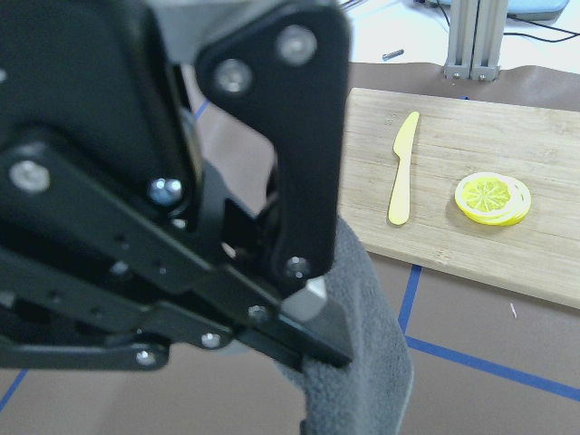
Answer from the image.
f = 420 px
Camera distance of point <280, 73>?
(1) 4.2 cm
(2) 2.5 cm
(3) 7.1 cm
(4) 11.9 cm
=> (3)
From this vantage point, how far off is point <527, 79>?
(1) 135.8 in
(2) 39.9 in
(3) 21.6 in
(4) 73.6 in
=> (3)
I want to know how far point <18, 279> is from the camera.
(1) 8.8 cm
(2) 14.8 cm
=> (1)
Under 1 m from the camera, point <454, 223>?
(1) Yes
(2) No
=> (1)
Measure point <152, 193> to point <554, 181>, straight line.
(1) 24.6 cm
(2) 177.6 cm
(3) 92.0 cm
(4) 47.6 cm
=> (4)
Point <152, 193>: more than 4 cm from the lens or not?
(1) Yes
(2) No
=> (1)
